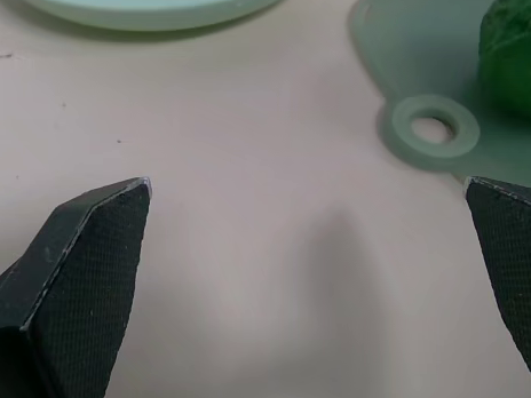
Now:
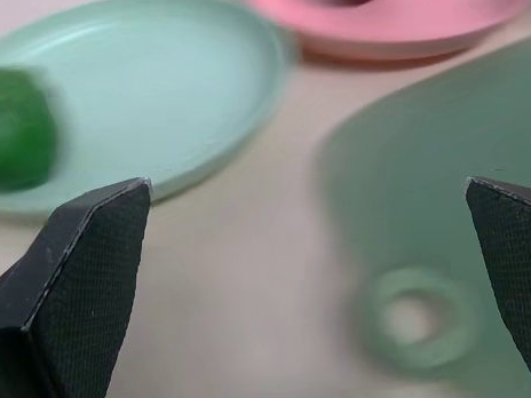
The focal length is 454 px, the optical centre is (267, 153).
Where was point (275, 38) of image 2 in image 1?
out of view
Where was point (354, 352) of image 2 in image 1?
[375, 153]
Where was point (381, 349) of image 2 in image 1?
[398, 152]
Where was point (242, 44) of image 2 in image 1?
out of view
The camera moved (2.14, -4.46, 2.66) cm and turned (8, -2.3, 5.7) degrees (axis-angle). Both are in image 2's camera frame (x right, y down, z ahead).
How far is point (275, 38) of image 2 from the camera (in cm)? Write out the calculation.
In image 1: out of view, so can't triangulate
Depth by eye ≈ 26.1 cm
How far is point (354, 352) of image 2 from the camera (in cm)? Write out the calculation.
In image 1: (375, 153)
Lens distortion: small
With the camera's turn undone = (375, 153) rotated by (-8, 2.3, -5.7) degrees = (398, 205)
Disparity in y = 205 − 352 = -147 px
Pixels from centre = 205 − 153 = 52 px
Depth = (focal length × move down − pixels from centre × move ahead) ÷ disparity = (454 × (-4.46) − 52 × 2.66) ÷ (-147) = (-2024.84 − 138.32) ÷ (-147) = -2163.16 ÷ (-147) = 14.7 cm
